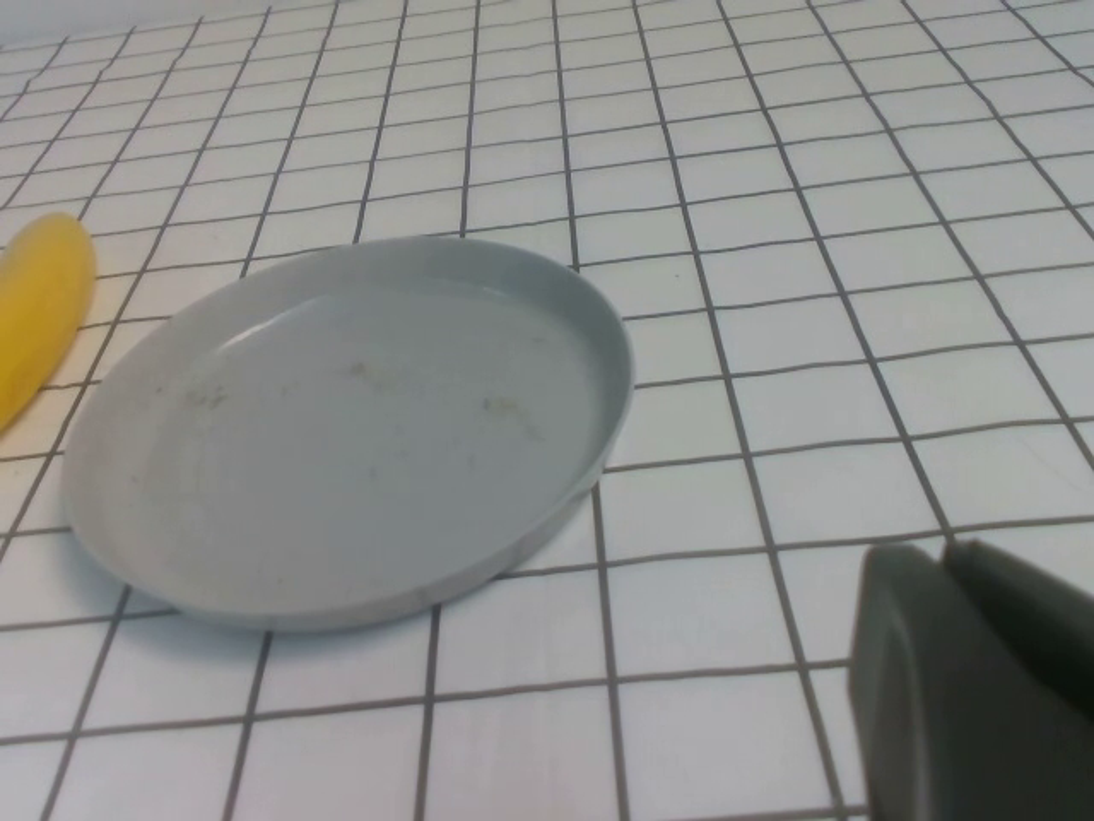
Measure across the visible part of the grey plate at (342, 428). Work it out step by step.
Real span ~ 18.8 cm
Edges: (61, 501), (632, 374)
Span in the image = sqrt((632 - 61)**2 + (501 - 374)**2) = 585 px
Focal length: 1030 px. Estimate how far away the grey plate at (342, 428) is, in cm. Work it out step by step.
Depth = focal length * real span / span in the image = 1030 * 18.8 / 585 = 33.1 cm
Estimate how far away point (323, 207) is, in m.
0.486
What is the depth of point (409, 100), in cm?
56.0
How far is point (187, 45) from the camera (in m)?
0.674
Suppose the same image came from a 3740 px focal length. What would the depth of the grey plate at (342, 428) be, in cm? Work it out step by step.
Depth = focal length * real span / span in the image = 3740 * 18.8 / 585 = 120.2 cm
